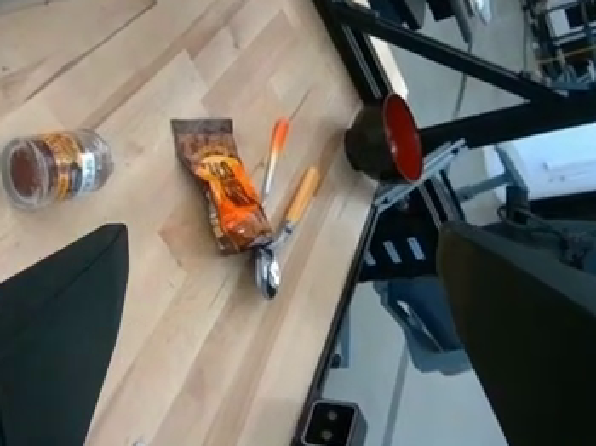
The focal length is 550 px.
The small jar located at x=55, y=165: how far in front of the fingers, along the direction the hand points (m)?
0.186 metres
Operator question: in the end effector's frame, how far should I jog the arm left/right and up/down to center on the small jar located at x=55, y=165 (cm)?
Left: 11.1 centimetres, down: 5.8 centimetres
